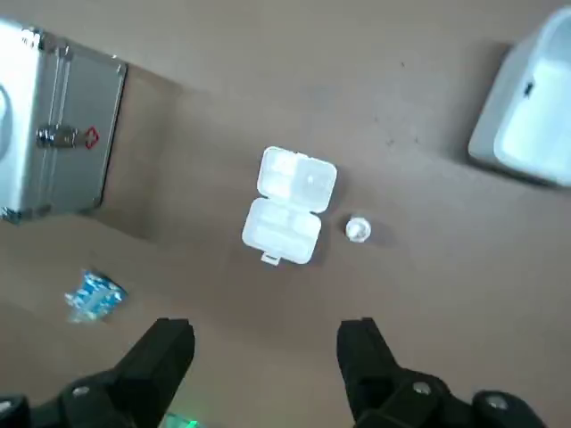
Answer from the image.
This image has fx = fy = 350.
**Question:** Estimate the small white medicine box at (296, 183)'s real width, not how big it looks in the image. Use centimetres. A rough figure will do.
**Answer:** About 10 centimetres.

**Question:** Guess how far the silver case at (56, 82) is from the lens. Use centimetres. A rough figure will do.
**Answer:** Close to 43 centimetres.

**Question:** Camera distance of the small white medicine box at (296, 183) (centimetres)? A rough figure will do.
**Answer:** Its depth is about 50 centimetres.

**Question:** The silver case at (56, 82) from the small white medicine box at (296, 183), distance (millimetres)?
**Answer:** Estimated: 335 millimetres.

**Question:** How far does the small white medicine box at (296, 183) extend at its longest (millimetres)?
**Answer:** 164 millimetres or so.

